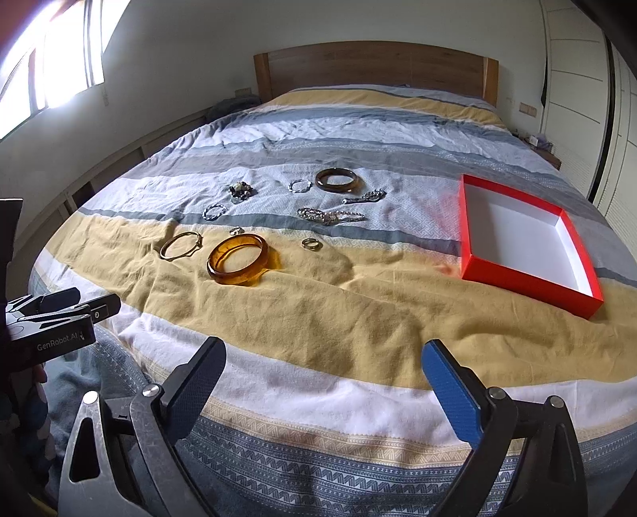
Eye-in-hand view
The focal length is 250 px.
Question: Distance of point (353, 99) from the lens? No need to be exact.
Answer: About 1.14 metres

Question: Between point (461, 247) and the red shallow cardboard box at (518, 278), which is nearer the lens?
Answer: The red shallow cardboard box at (518, 278)

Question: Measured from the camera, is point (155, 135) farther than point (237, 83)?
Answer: No

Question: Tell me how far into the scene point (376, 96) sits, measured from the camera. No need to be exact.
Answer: About 1.14 metres

